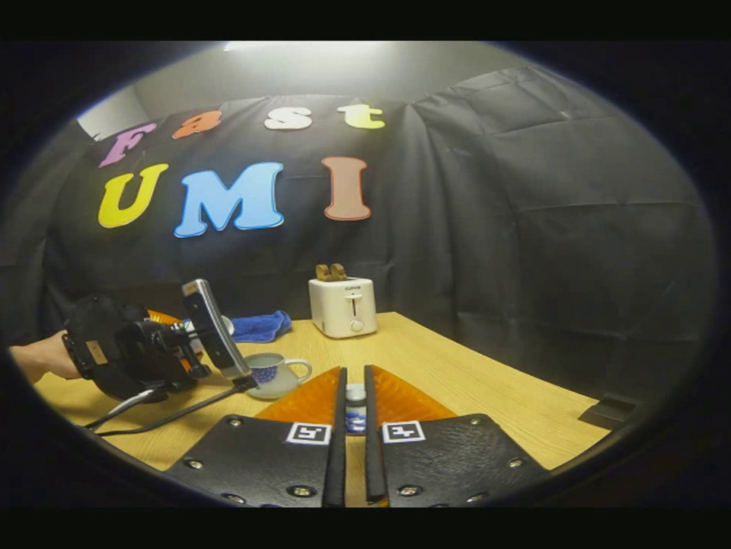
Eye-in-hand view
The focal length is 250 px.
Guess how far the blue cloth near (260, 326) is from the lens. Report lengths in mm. 577 mm.
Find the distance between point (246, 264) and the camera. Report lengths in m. 0.691 m.
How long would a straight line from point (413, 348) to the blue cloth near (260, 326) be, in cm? 38.6 cm.
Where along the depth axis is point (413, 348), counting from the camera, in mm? 476 mm.
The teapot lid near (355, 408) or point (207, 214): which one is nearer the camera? The teapot lid near (355, 408).
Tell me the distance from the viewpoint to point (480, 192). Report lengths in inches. 25.5 in.
